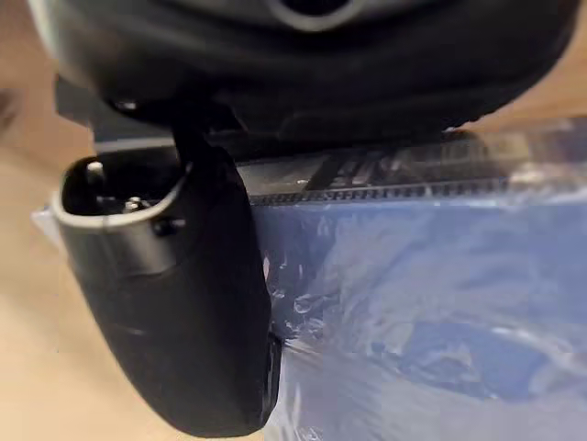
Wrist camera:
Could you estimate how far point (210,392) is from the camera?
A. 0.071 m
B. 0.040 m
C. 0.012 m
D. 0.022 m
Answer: A
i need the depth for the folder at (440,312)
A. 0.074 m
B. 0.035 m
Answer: A
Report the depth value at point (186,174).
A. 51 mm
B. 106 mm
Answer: A
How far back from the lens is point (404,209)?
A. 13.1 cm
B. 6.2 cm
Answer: B
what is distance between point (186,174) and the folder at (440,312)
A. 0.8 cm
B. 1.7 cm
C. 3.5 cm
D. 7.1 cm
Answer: D
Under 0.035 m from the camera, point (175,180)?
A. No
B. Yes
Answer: A
